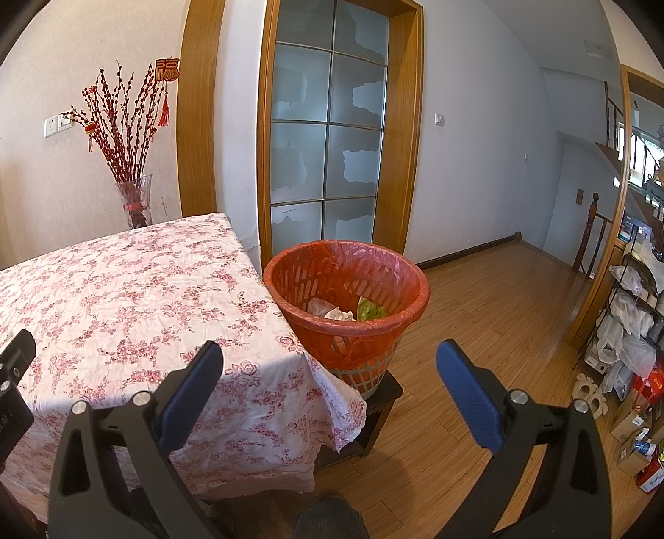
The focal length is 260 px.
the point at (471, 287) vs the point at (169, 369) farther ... The point at (471, 287)
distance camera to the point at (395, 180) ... 168 centimeters
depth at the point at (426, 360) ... 123 centimeters
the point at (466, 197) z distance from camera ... 205 centimeters
